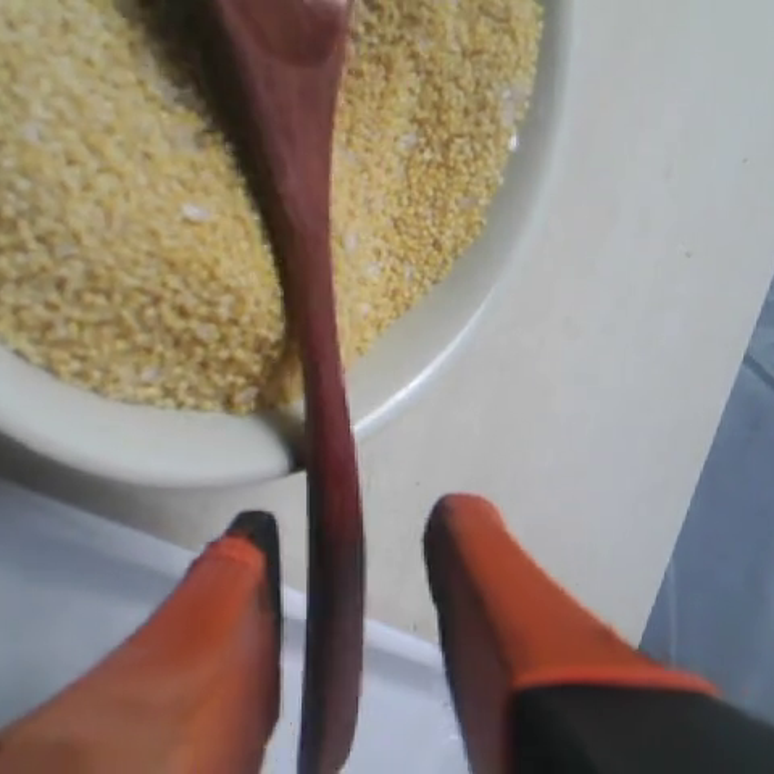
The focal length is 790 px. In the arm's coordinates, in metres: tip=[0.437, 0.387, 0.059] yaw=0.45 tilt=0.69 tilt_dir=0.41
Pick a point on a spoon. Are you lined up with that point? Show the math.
Spoon: at (281, 44)
Spot straight below the gripper: (342, 561)
Error right in the image ≈ 0.003 m
Error up in the image ≈ 0.074 m
Image right, in the arm's axes = (cos(yaw), sin(yaw)) = (cos(0.45), sin(0.45)) = (0.900, 0.435)
Image up, in the arm's axes = (-sin(yaw), cos(yaw)) = (-0.435, 0.900)
Move = error right × image right + error up × image up = 0.003 × (0.900, 0.435) + 0.074 × (-0.435, 0.900) = (-0.029, 0.068) m
Target = tip + move = (0.437, 0.387) + (-0.029, 0.068) = (0.408, 0.455) m
Length of the move = √((-0.029)² + 0.068²) = 0.074 m
Lined up (within 0.02 m)? 0.074 ≥ 0.02, so no
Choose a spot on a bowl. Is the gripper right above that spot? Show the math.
Bowl: at (120, 442)
Spot straight below the gripper: (342, 561)
Error right in the image ≈ -0.029 m
Error up in the image ≈ 0.025 m
Image right, in the arm's axes = (cos(yaw), sin(yaw)) = (cos(0.45), sin(0.45)) = (0.900, 0.435)
Image up, in the arm's axes = (-sin(yaw), cos(yaw)) = (-0.435, 0.900)
Move = error right × image right + error up × image up = -0.029 × (0.900, 0.435) + 0.025 × (-0.435, 0.900) = (-0.037, 0.010) m
Target = tip + move = (0.437, 0.387) + (-0.037, 0.010) = (0.400, 0.397) m
Length of the move = √((-0.037)² + 0.010²) = 0.038 m
Lined up (within 0.02 m)? 0.038 ≥ 0.02, so no
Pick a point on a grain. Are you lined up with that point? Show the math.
Grain: at (58, 176)
Spot straight below the gripper: (342, 561)
Error right in the image ≈ -0.031 m
Error up in the image ≈ 0.058 m
Image right, in the arm's axes = (cos(yaw), sin(yaw)) = (cos(0.45), sin(0.45)) = (0.900, 0.435)
Image up, in the arm's axes = (-sin(yaw), cos(yaw)) = (-0.435, 0.900)
Move = error right × image right + error up × image up = -0.031 × (0.900, 0.435) + 0.058 × (-0.435, 0.900) = (-0.053, 0.039) m
Target = tip + move = (0.437, 0.387) + (-0.053, 0.039) = (0.384, 0.426) m
Length of the move = √((-0.053)² + 0.039²) = 0.066 m
Lined up (within 0.02 m)? 0.066 ≥ 0.02, so no
